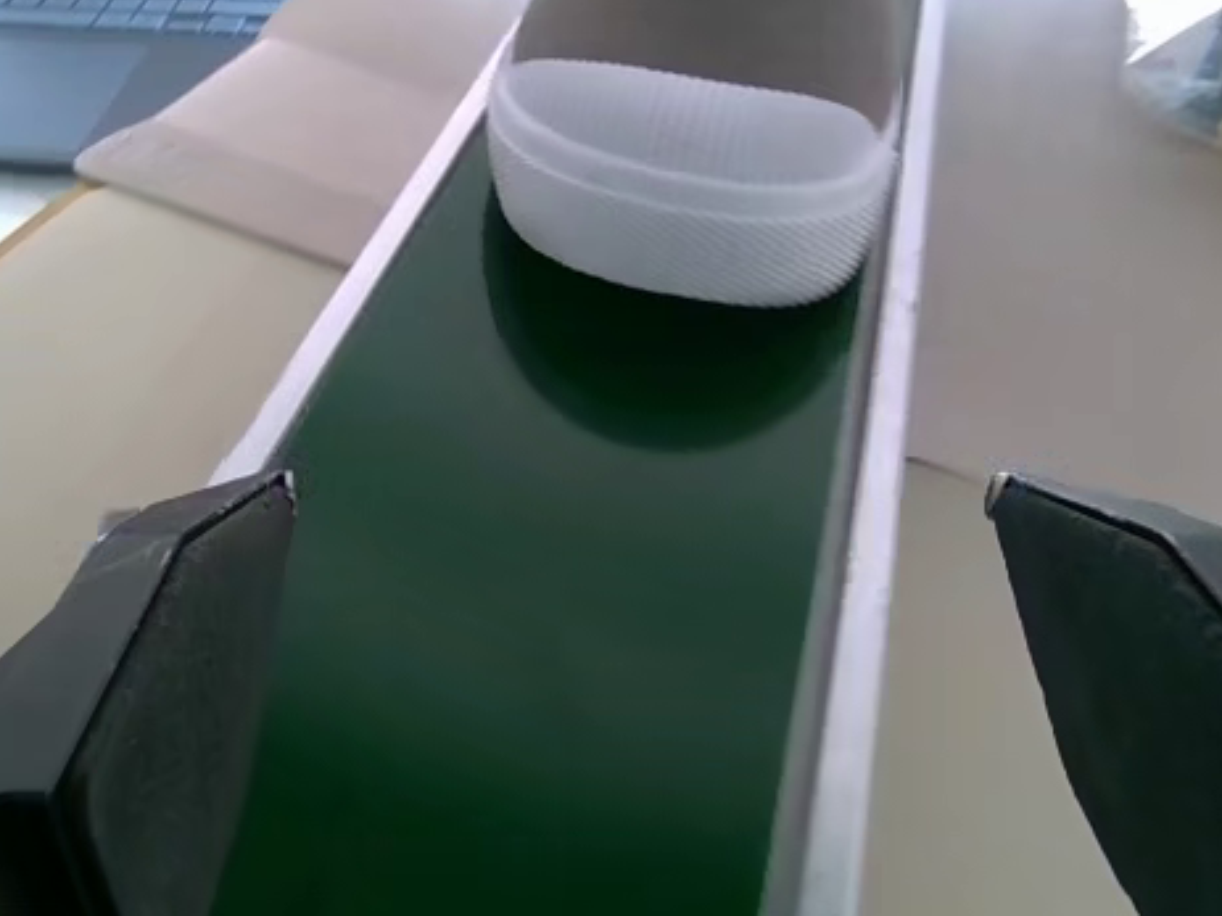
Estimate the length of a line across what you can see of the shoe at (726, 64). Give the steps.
True size: about 6.3 cm
Edges: (505, 64), (896, 64)
Size in pixels = 896 - 505 = 391 px
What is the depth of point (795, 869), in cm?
11.3
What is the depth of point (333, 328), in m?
0.164
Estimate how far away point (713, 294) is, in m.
0.161
